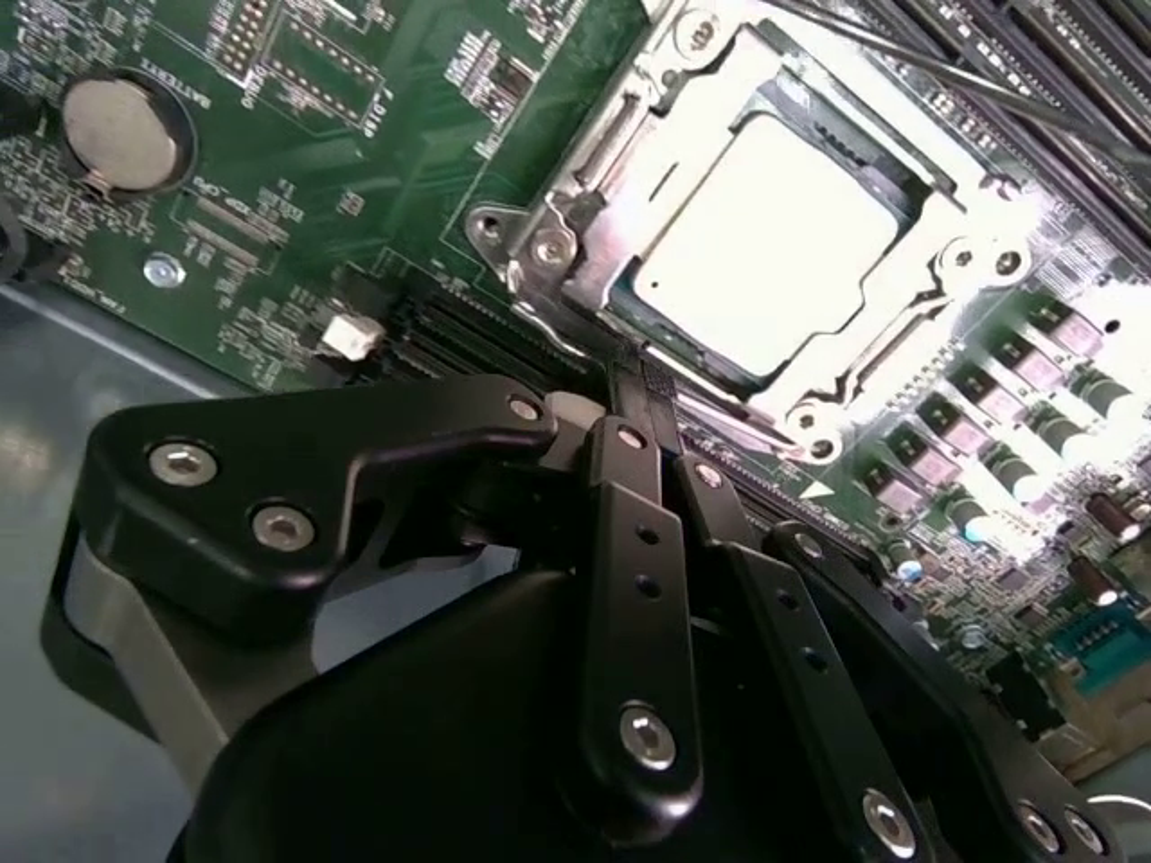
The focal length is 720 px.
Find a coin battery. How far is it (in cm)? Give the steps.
Position in the image: (123, 130)
Opposite edges: (66, 144), (194, 122)
Size in the image = sqrt((194 - 66)^2 + (144 - 122)^2) = 130 px
Physical size: about 2.3 cm
Distance from the camera = focal length * physical size / size in the image = 720 * 2.3 / 130 = 12.7 cm
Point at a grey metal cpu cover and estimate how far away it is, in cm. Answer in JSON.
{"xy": [596, 153], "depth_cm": 13.3}
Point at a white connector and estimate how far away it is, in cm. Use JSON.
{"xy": [351, 333], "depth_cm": 13.8}
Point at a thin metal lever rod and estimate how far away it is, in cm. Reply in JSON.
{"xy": [936, 67], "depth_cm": 12.8}
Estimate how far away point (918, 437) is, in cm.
16.9
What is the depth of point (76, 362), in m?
0.14
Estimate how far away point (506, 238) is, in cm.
14.6
